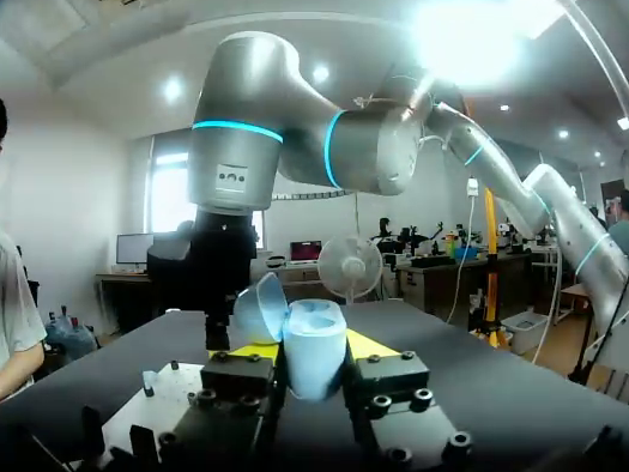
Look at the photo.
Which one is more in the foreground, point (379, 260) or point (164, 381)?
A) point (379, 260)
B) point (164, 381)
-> B
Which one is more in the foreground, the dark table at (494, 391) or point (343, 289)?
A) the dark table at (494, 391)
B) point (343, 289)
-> A
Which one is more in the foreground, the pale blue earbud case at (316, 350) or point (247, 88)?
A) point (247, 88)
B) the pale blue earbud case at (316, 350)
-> B
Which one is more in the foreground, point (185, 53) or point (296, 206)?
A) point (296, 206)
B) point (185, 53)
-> B
